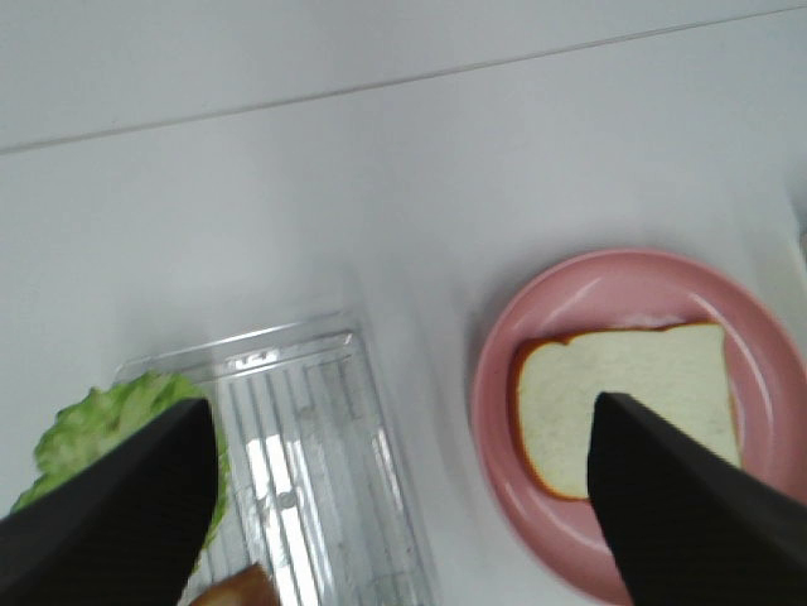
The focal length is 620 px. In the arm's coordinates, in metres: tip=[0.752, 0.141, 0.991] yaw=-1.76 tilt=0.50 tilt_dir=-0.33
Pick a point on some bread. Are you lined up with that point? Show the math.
Bread: pixel (671, 369)
Spot straight below the gripper: (357, 384)
Gap right in the image ~ 0.187 m
Gap up in the image ~ 0.012 m
Image right, in the arm's axes = (cos(yaw), sin(yaw)) = (cos(-1.76), sin(-1.76)) = (-0.188, -0.982)
Image up, in the arm's axes = (-sin(yaw), cos(yaw)) = (0.982, -0.188)
Move = gap right * image right + gap up * image up = 0.187 * (-0.188, -0.982) + 0.012 * (0.982, -0.188) = (-0.023, -0.186) m
Target = tip + move = (0.752, 0.141) + (-0.023, -0.186) = (0.729, -0.045) m
Distance to move = sqrt((-0.023)**2 + (-0.186)**2) = 0.187 m
Lined up (within 0.02 m)? 0.187 >= 0.02, so no
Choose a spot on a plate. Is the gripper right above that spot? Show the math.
Plate: pixel (623, 287)
Spot straight below the gripper: (357, 384)
Gap right in the image ~ 0.166 m
Gap up in the image ~ 0.063 m
Image right, in the arm's axes = (cos(yaw), sin(yaw)) = (cos(-1.76), sin(-1.76)) = (-0.188, -0.982)
Image up, in the arm's axes = (-sin(yaw), cos(yaw)) = (0.982, -0.188)
Move = gap right * image right + gap up * image up = 0.166 * (-0.188, -0.982) + 0.063 * (0.982, -0.188) = (0.031, -0.175) m
Target = tip + move = (0.752, 0.141) + (0.031, -0.175) = (0.783, -0.034) m
Distance to move = sqrt(0.031**2 + (-0.175)**2) = 0.178 m
Lined up (within 0.02 m)? 0.178 >= 0.02, so no
